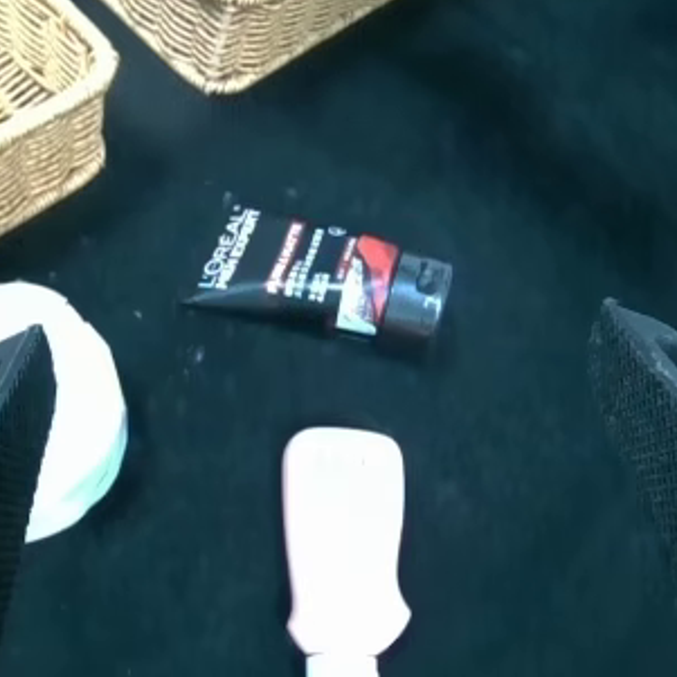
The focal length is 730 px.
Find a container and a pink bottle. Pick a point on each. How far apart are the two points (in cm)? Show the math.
Container: pixel (86, 412), depth ≈ 29.1 cm
Pink bottle: pixel (342, 534), depth ≈ 30.3 cm
Difference across the image ≈ 11.6 cm
Depth difference = 30.3 - 29.1 = 1.2 cm
Distance = sqrt(difference across the image^2 + depth difference^2) = sqrt(11.6^2 + 1.2^2) = 11.7 cm
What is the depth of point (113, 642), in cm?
29.0
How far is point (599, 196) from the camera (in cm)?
47.3
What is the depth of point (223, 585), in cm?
30.9
